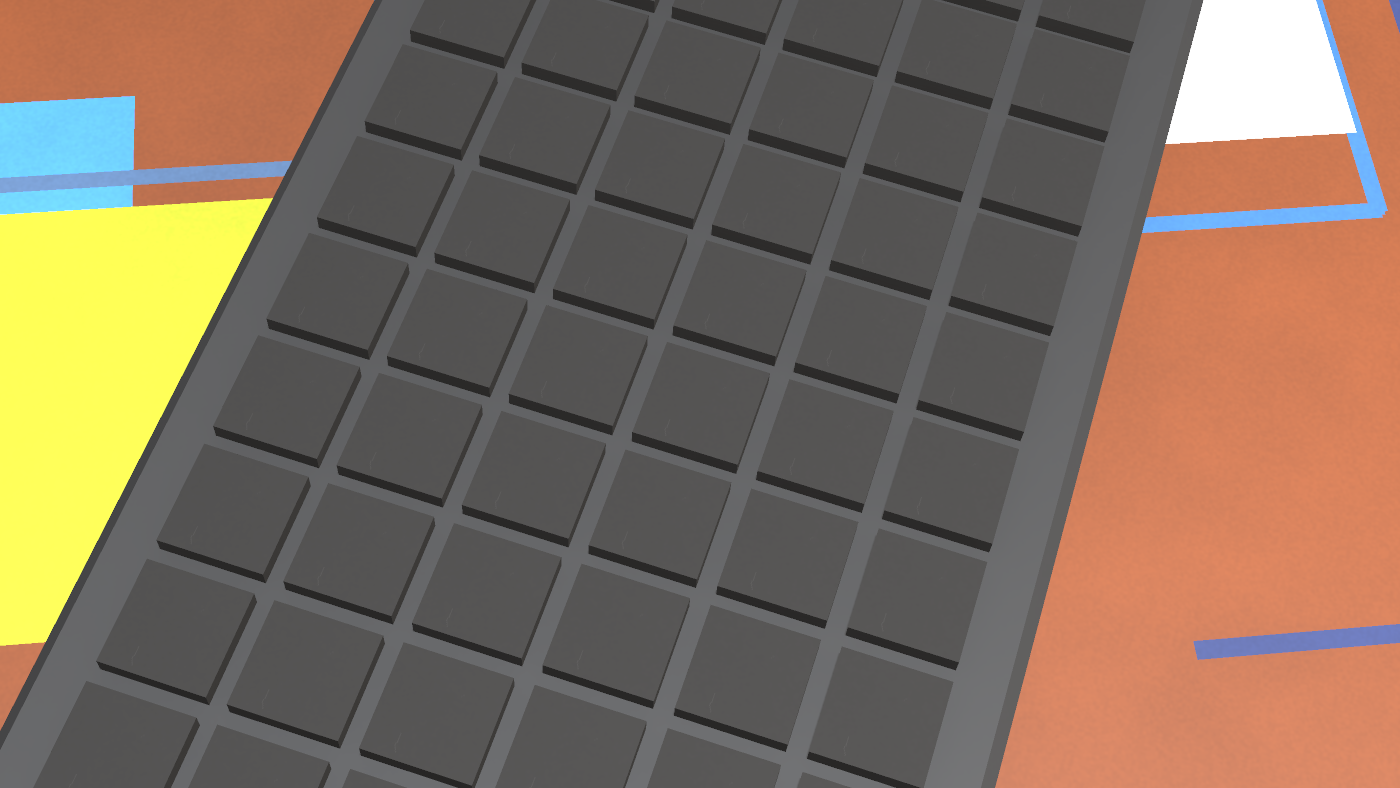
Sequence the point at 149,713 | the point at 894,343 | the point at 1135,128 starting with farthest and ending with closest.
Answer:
the point at 1135,128, the point at 894,343, the point at 149,713

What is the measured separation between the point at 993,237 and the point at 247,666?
0.422 ft

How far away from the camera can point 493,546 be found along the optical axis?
29.8cm

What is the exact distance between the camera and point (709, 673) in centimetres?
29.1

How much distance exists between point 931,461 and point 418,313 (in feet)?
0.258

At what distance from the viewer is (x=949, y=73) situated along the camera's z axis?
0.342 m

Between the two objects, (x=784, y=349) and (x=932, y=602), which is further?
(x=784, y=349)

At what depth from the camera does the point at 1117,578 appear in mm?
319

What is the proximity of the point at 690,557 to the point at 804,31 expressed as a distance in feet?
0.313

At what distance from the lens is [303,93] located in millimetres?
355

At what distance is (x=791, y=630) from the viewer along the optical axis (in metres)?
0.294

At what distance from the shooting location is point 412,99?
1.097 feet

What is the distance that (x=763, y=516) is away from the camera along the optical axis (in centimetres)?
30.2

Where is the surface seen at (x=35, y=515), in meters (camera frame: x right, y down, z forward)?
(-0.099, 0.018, 0.316)

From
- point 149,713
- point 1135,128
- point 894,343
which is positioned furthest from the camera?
point 1135,128

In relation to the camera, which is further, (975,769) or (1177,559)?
(1177,559)

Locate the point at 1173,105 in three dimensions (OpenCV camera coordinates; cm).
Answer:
(7.7, -4.7, 34.7)

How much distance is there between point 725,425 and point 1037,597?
5.1cm

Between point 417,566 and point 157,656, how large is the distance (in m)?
0.037

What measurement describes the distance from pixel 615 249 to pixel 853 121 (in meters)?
0.045

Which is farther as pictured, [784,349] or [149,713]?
[784,349]

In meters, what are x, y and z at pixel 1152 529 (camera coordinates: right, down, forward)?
(0.069, 0.021, 0.324)

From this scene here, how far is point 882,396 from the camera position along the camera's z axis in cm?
31.5
